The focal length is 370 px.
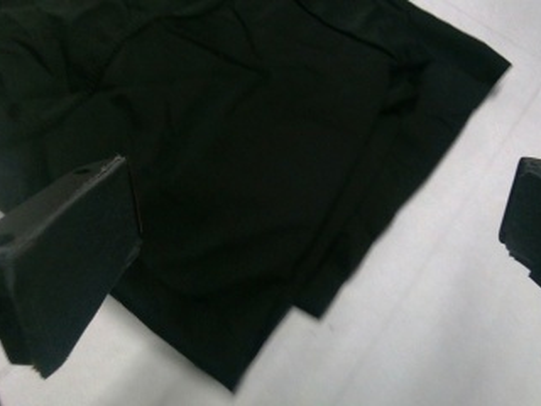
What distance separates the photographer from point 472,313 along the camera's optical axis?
0.14 metres

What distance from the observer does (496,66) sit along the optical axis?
0.18m

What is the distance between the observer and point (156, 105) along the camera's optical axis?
15.4cm

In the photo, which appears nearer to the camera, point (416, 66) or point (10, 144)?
point (10, 144)

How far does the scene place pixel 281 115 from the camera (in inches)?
6.11

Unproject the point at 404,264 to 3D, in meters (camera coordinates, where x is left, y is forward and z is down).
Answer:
(-0.056, 0.148, 0.026)

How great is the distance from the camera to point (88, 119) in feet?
0.50

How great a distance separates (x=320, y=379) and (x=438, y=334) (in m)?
0.05

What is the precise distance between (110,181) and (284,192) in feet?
0.25

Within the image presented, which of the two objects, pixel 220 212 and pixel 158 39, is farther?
pixel 158 39

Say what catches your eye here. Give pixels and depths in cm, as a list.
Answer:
- cloth [244, 153]: 14.8 cm

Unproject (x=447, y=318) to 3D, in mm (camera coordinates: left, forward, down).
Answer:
(-70, 140, 46)

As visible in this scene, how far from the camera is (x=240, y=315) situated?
12.9 cm

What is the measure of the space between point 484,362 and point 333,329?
0.06 m

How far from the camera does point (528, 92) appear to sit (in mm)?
195

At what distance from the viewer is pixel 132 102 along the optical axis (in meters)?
0.15

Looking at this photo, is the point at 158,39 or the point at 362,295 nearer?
the point at 362,295

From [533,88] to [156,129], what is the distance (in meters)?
0.20
